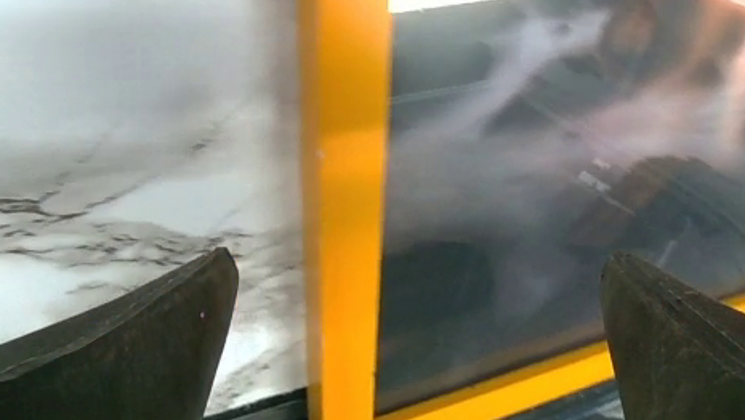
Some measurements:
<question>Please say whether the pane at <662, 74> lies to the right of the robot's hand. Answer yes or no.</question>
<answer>yes</answer>
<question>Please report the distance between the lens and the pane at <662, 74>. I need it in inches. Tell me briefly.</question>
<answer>From the viewpoint of this photo, the pane at <662, 74> is 9.6 inches away.</answer>
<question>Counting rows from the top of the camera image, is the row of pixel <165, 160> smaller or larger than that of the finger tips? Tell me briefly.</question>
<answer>The row number is smaller for pixel <165, 160>.</answer>
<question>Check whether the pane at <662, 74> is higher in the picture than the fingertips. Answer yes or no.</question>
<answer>Yes.</answer>
